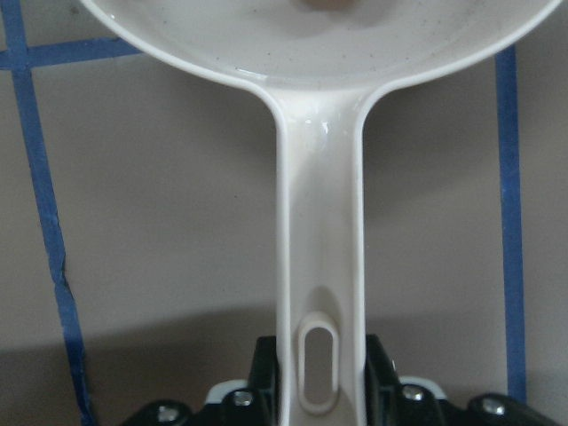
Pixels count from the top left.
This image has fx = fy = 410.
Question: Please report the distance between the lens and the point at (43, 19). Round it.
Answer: From the lens, the point at (43, 19) is about 8 in away.

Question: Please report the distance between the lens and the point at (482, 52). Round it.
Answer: From the lens, the point at (482, 52) is about 7 in away.

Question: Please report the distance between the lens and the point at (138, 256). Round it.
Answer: From the lens, the point at (138, 256) is about 9 in away.

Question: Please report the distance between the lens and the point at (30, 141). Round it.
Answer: From the lens, the point at (30, 141) is about 8 in away.

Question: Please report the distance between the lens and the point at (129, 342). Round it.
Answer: From the lens, the point at (129, 342) is about 9 in away.

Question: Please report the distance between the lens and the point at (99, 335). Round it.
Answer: From the lens, the point at (99, 335) is about 9 in away.

